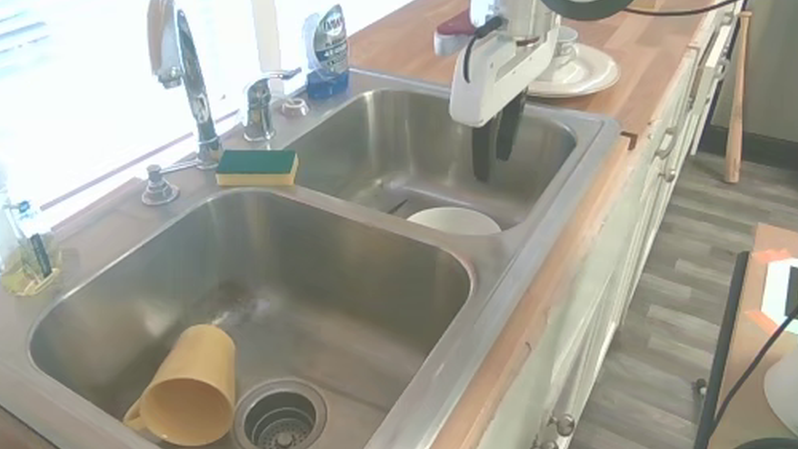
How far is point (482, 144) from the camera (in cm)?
69.9
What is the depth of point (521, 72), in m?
0.68
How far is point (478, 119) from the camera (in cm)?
62.5
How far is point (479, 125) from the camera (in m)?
0.68
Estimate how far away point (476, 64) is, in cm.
60.2
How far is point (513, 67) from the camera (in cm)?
65.9
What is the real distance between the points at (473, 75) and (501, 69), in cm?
5.0
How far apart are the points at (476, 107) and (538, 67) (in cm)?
15.5
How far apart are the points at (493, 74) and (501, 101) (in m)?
0.05
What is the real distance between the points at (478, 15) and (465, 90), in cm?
8.4
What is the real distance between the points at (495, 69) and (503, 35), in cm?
3.7
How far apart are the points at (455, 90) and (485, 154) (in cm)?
11.0
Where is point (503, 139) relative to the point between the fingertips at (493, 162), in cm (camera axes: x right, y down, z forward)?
1.4, -2.8, 1.2
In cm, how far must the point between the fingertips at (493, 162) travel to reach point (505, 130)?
4.2
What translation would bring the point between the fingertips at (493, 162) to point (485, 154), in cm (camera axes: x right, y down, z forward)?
-1.9, -0.6, -5.1
